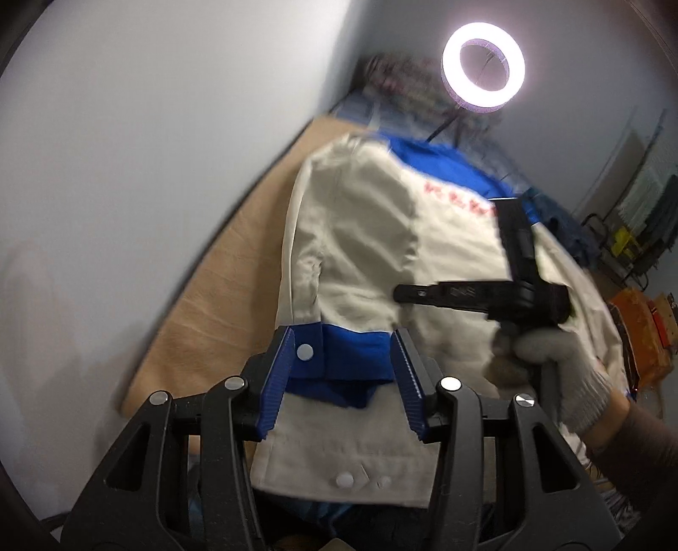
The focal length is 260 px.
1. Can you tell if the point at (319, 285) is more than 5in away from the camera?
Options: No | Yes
Yes
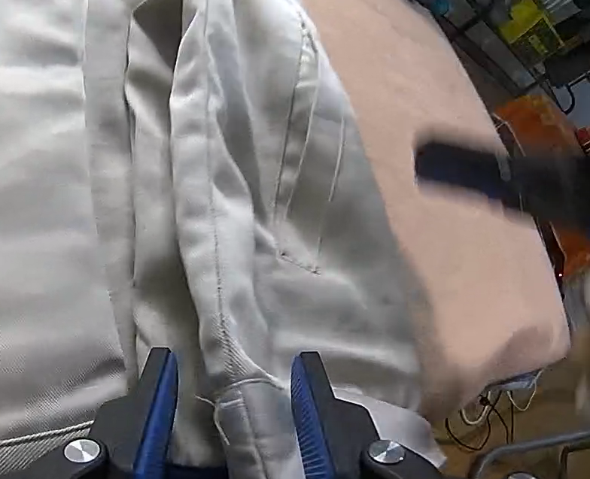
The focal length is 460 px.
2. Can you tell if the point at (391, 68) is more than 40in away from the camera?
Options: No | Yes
No
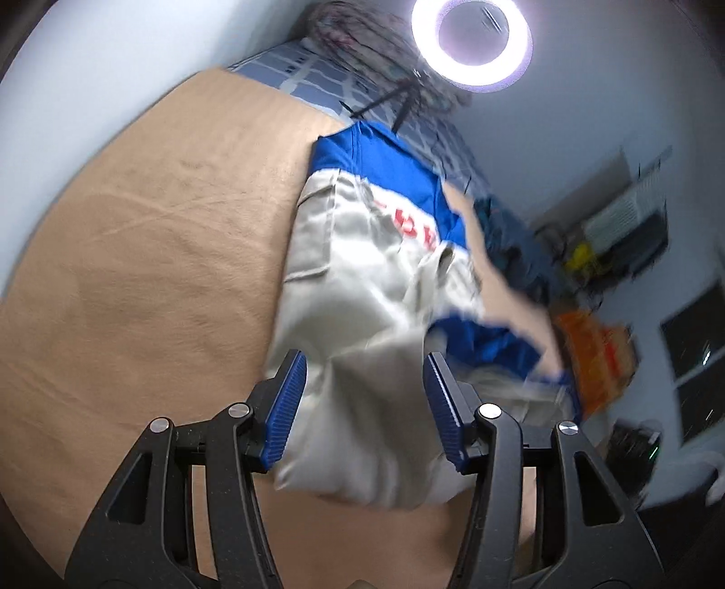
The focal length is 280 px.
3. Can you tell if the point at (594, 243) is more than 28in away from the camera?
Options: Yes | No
Yes
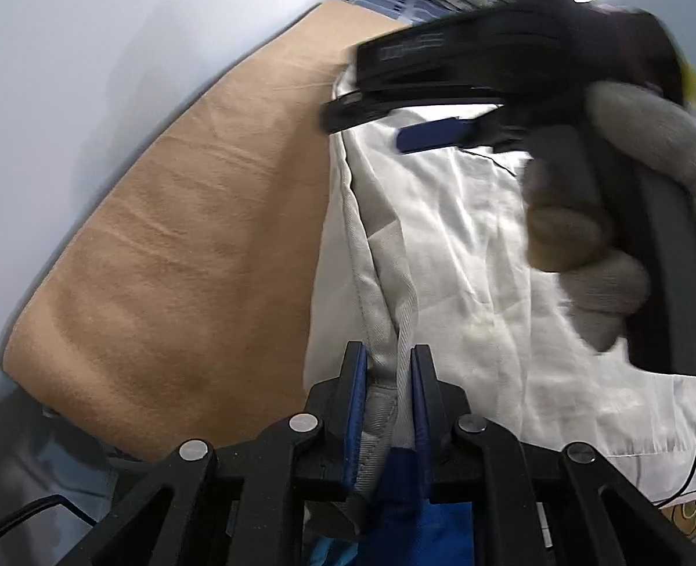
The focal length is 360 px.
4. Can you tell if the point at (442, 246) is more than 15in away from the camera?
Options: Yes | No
No
